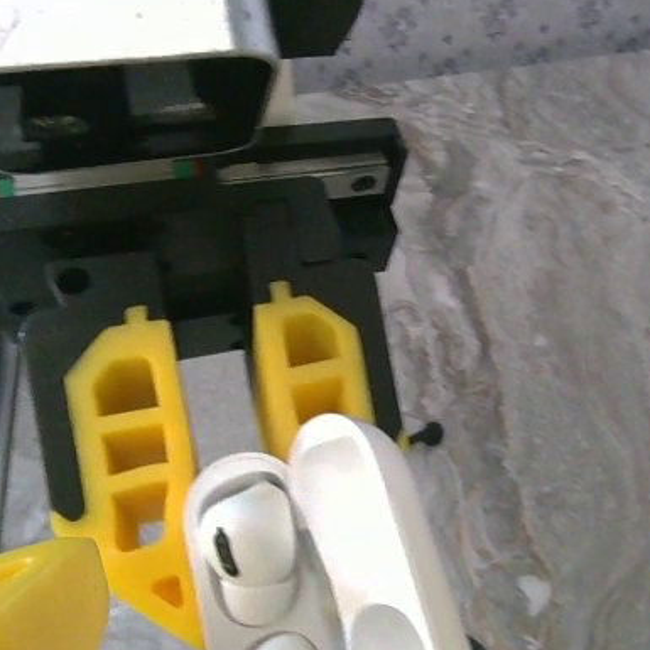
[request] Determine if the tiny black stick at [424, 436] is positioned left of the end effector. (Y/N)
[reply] N.
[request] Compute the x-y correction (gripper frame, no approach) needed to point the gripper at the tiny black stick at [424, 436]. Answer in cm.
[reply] 2.6 cm right; 18.0 cm down.
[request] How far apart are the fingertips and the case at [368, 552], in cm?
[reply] Approximately 0.7 cm.
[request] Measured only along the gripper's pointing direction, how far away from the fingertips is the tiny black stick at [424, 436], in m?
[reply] Approximately 0.274 m.
